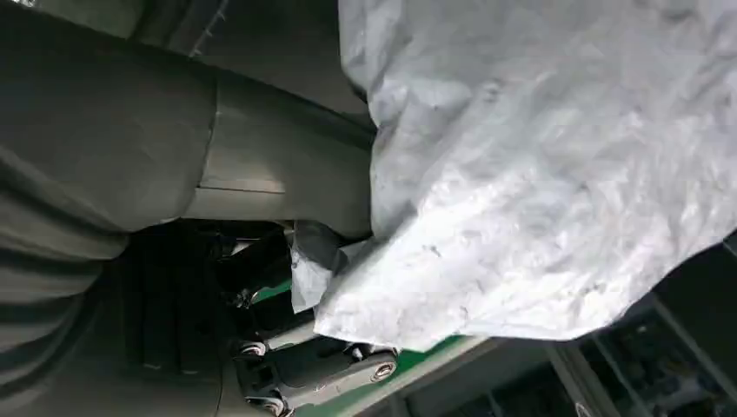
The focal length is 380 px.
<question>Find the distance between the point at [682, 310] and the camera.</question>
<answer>roughly 27.2 centimeters</answer>
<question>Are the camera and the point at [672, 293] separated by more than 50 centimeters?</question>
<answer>no</answer>
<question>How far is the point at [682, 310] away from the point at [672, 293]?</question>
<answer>roughly 1.4 centimeters</answer>
